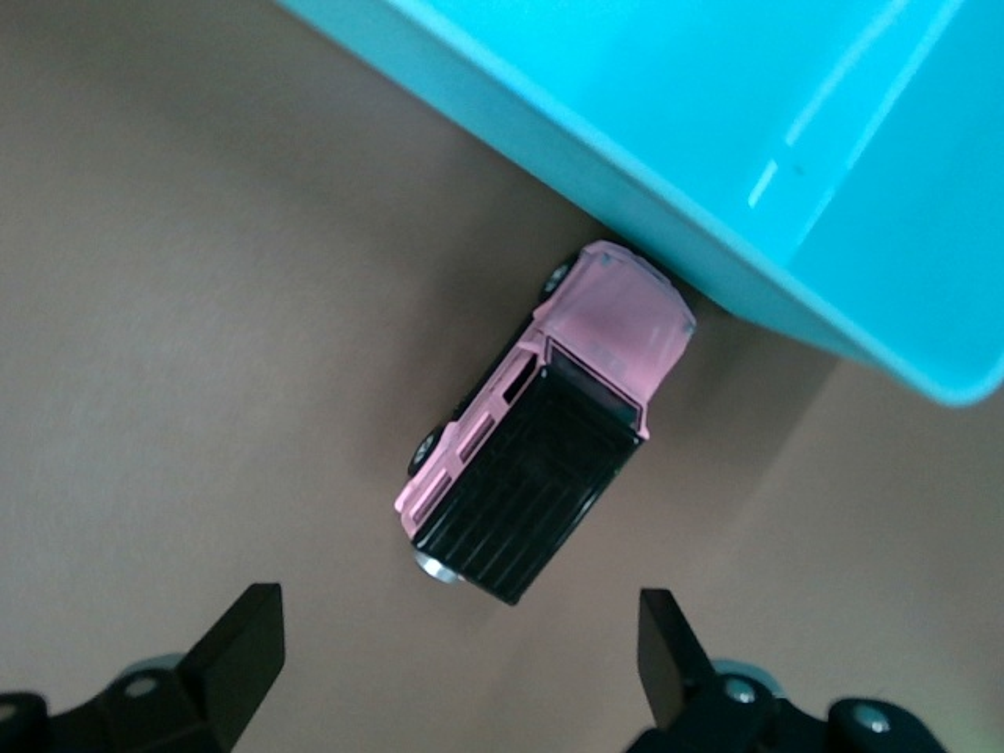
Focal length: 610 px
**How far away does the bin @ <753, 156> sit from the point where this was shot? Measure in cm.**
about 22.4 centimeters

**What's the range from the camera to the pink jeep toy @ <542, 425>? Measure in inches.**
about 7.5 inches

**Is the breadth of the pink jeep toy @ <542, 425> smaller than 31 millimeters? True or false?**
false

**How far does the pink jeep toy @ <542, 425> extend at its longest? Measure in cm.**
about 13.3 centimeters

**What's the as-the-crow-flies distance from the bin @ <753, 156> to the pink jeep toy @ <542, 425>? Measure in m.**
about 0.131 meters

